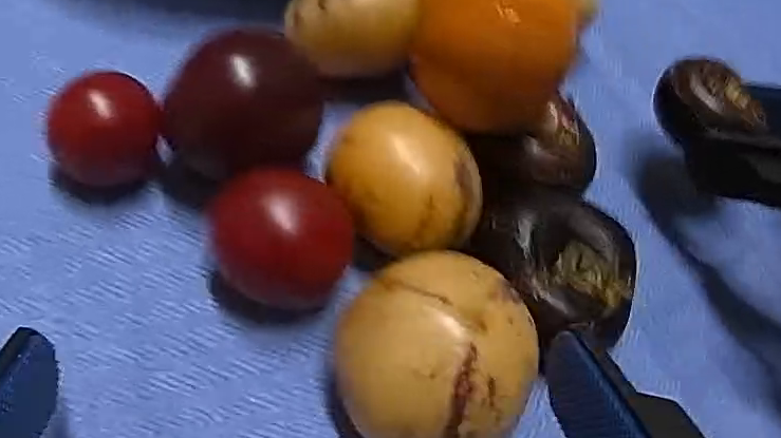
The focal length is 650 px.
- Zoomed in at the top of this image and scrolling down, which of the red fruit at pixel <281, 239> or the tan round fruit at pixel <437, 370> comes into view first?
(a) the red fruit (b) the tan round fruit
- (a)
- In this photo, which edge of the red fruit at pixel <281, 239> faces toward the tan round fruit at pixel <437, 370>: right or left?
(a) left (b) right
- (b)
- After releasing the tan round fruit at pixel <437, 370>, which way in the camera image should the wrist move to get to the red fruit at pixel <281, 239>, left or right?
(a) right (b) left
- (b)
